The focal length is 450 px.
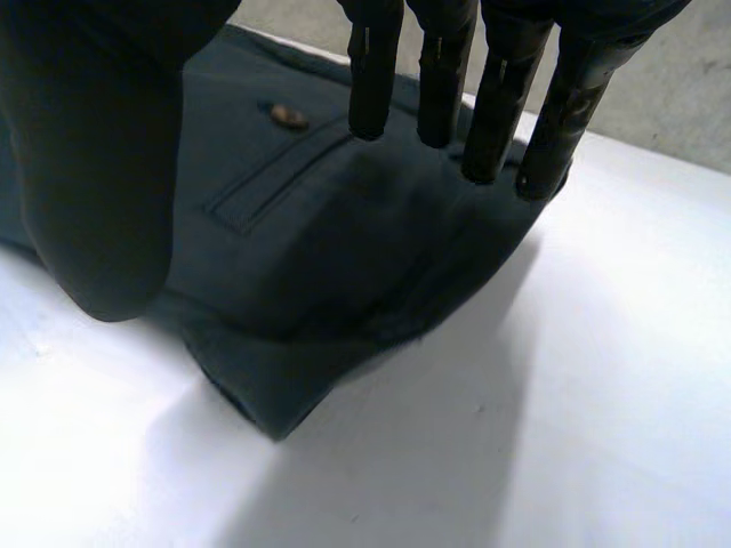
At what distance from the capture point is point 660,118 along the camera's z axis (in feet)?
1.836

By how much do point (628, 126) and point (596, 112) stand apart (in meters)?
0.043

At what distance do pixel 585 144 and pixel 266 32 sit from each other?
0.524 meters

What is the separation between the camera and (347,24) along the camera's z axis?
0.675 metres

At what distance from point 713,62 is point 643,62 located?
69mm

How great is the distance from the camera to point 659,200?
1.546 feet

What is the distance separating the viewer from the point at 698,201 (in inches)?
19.04

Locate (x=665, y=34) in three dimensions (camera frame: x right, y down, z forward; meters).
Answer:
(0.355, -0.275, 0.521)

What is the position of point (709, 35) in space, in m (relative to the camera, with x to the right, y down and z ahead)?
(0.394, -0.265, 0.505)

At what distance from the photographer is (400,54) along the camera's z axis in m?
0.662

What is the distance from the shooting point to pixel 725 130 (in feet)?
1.765

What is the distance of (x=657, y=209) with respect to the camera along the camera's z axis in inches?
17.99

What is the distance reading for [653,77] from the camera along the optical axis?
54.4 cm

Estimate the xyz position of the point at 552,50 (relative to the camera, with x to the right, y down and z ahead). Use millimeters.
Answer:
(247, -285, 579)

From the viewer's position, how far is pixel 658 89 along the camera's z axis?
0.547 meters
